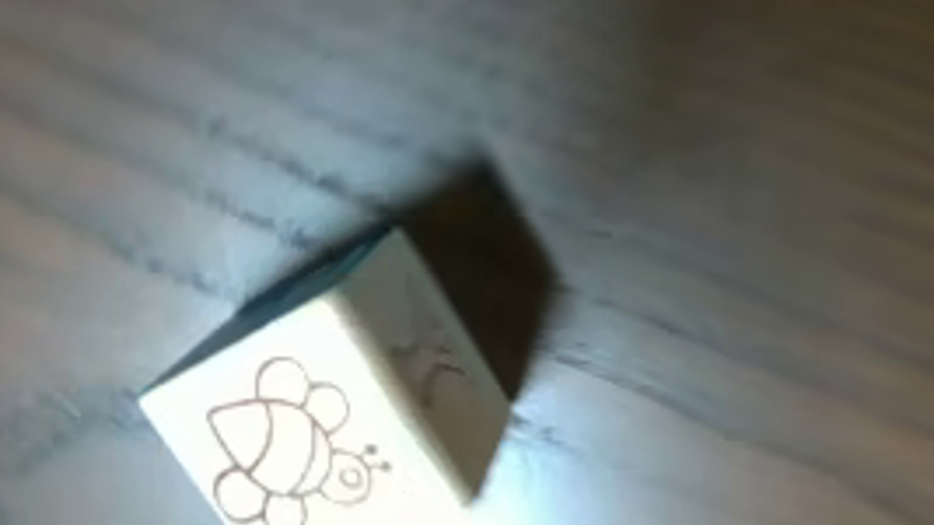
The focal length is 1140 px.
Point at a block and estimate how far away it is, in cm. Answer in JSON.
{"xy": [327, 414], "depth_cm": 12.8}
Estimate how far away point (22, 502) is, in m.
0.17
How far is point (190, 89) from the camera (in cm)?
14.6
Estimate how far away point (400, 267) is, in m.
0.14
